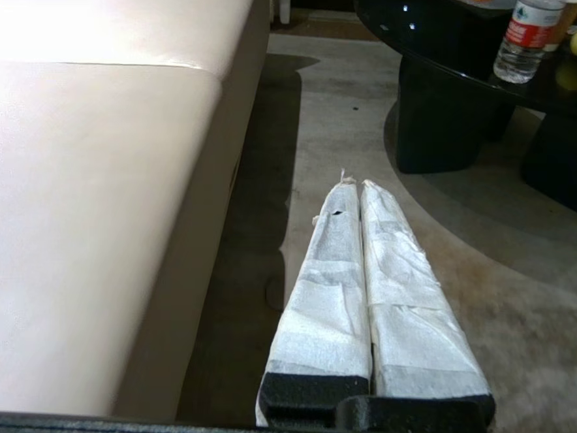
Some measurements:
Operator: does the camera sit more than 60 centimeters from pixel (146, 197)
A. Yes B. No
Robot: B.
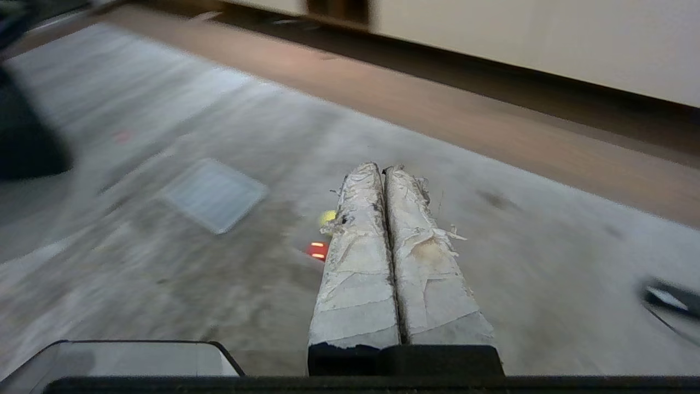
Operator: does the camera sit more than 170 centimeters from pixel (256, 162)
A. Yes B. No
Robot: B.
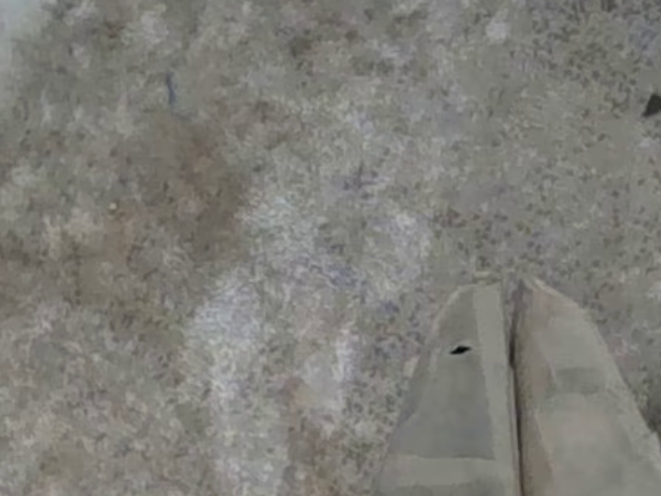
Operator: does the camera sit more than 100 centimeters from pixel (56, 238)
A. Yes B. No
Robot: B.
